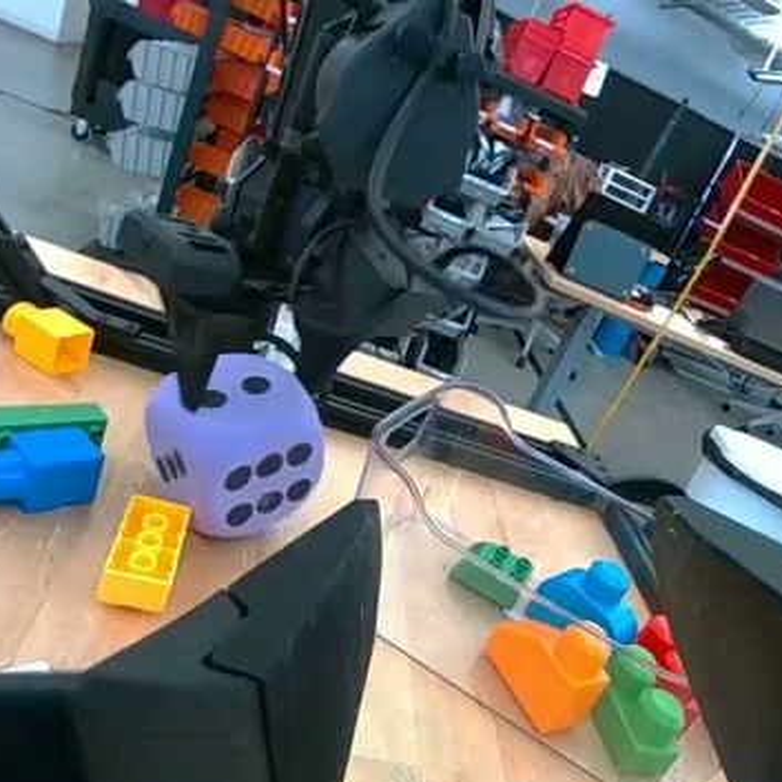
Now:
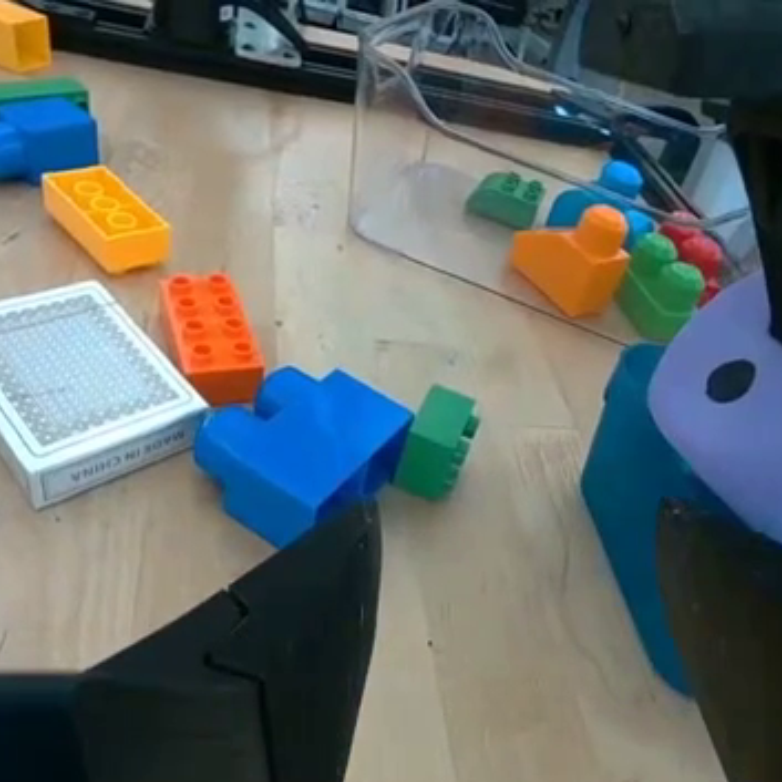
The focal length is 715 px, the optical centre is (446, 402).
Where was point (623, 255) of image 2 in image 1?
[603, 677]
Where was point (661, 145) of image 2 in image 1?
[649, 517]
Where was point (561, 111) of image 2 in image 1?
[558, 466]
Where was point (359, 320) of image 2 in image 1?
hidden
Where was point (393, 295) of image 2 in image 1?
hidden
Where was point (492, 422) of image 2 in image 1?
out of view
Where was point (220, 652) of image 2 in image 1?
on the gripper
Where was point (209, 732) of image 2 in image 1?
on the gripper
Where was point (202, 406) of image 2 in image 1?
out of view
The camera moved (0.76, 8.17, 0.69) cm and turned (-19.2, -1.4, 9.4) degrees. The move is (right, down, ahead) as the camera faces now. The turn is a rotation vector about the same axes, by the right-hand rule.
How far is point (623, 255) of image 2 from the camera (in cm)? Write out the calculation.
Match in image 1: (603, 677)
Lens distortion: small
With the camera's turn undone = (603, 677) rotated by (19.2, 1.4, -9.4) degrees = (633, 398)
Shift in y = 398 − 255 = 143 px
Pixels from centre = 398 − 402 = -4 px
Depth = (focal length × move down − pixels from centre × move ahead) ÷ shift = (715 × 8.17 − (-4) × 0.69) ÷ 143 = (5841.55 − (-2.76)) ÷ 143 = 5844.31 ÷ 143 = 40.9 cm
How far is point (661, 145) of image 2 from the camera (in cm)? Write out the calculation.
Match in image 1: (649, 517)
Lens distortion: small
With the camera's turn undone = (649, 517) rotated by (19.2, 1.4, -9.4) degrees = (667, 239)
Shift in y = 239 − 145 = 94 px
Pixels from centre = 239 − 402 = -163 px
Depth = (focal length × move down − pixels from centre × move ahead) ÷ shift = (715 × 8.17 − (-163) × 0.69) ÷ 94 = (5841.55 − (-112.47)) ÷ 94 = 5954.02 ÷ 94 = 63.3 cm
